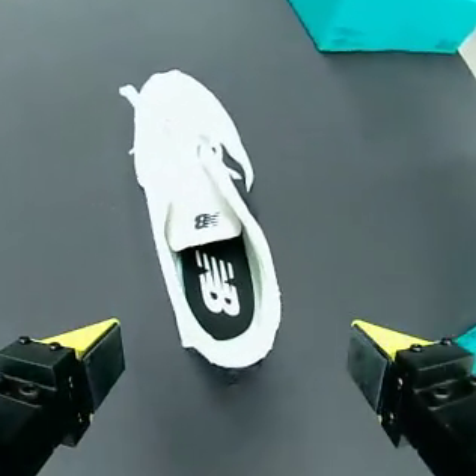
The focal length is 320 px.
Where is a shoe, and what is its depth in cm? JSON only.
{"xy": [192, 163], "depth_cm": 24.7}
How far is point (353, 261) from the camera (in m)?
0.317
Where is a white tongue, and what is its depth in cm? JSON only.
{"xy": [202, 217], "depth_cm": 23.3}
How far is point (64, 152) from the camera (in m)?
0.327
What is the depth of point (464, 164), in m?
0.367
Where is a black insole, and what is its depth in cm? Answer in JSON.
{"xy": [219, 283], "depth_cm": 26.3}
